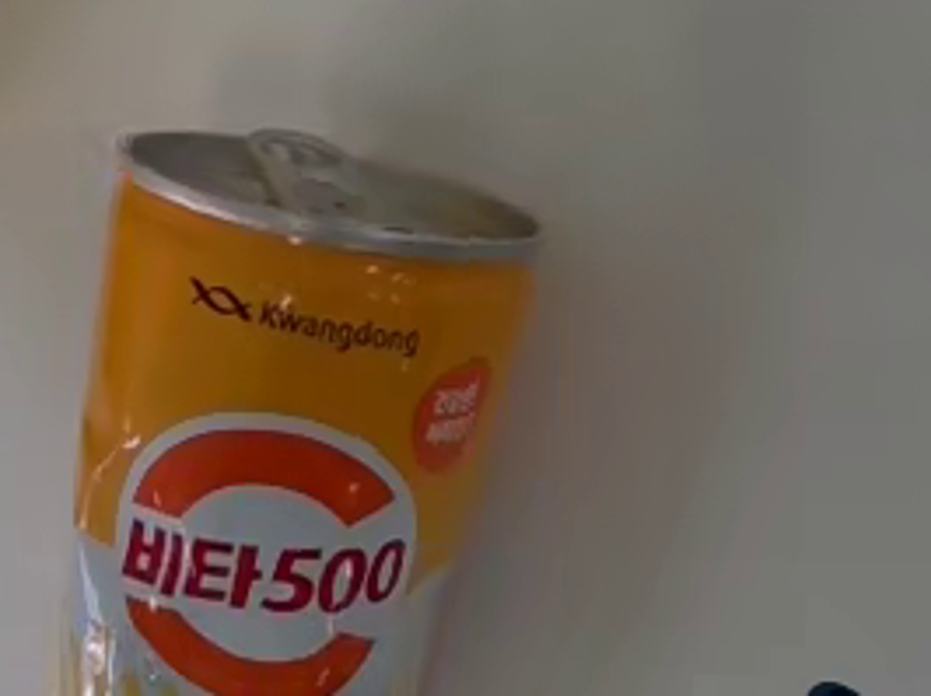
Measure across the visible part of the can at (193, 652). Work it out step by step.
True size ≈ 4.3 cm
Endpoints: (70, 629), (414, 693)
Size in the image = sqrt((414 - 70)^2 + (693 - 629)^2) = 350 px
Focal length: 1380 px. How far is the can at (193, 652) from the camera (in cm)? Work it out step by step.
Depth = focal length * true size / size in the image = 1380 * 4.3 / 350 = 17.0 cm
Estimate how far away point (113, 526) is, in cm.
16.1
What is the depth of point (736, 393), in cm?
17.7
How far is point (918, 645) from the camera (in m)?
0.172
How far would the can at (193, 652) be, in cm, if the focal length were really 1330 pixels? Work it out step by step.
Depth = focal length * true size / size in the image = 1330 * 4.3 / 350 = 16.3 cm
